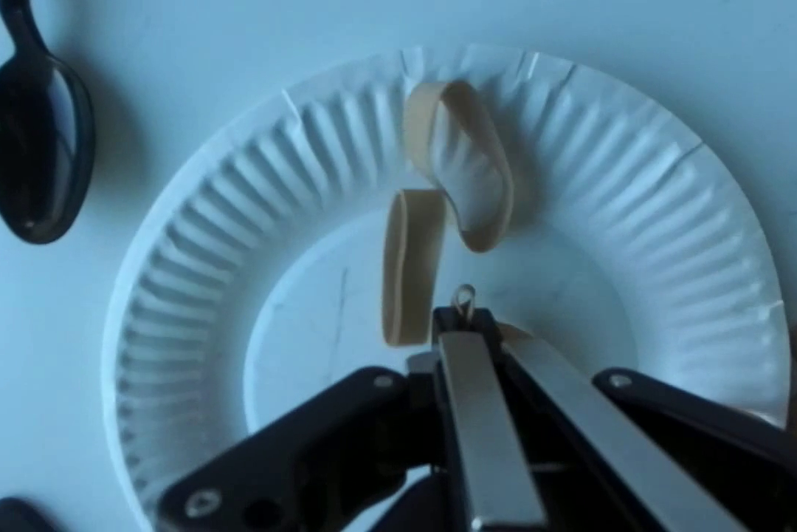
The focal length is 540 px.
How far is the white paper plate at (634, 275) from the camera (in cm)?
17.1
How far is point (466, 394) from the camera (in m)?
0.108
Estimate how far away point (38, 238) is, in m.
0.162
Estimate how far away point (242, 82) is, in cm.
16.8
